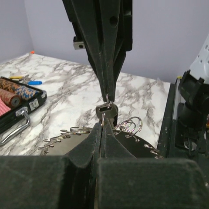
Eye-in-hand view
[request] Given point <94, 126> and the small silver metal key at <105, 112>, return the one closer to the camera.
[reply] Point <94, 126>.
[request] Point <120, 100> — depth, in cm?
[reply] 55.7 cm.
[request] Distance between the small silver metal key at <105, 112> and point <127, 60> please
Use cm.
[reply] 60.7 cm.
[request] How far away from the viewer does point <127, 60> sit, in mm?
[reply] 755 mm.
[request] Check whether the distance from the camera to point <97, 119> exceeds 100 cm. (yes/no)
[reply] No.
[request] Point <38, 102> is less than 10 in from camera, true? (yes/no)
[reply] No.
